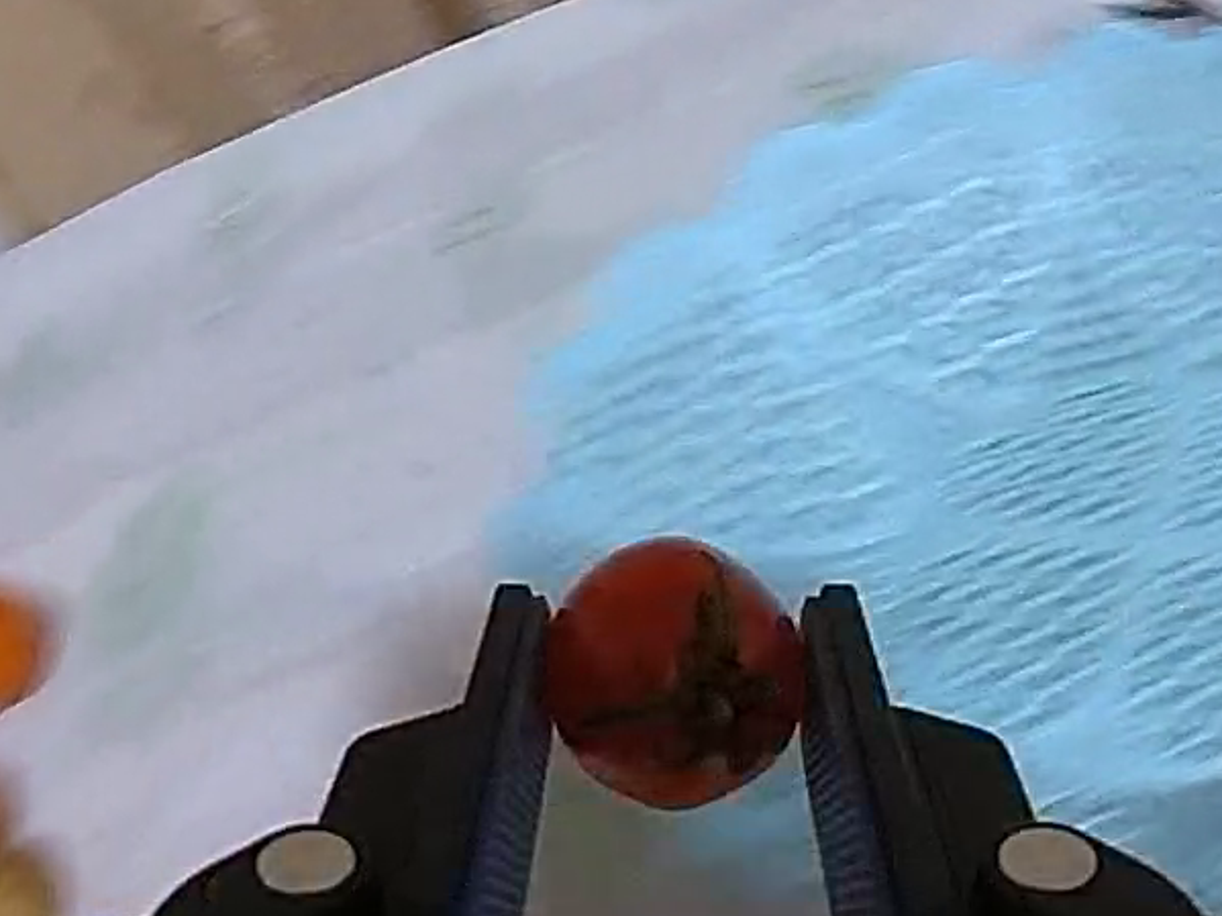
> Quick one: depth of the small red tomato?
a: 11.0 centimeters
b: 6.7 centimeters
a
> How wide is the small red tomato, so I know how far to open the claw?
a: 3.5 centimeters
b: 2.4 centimeters
b
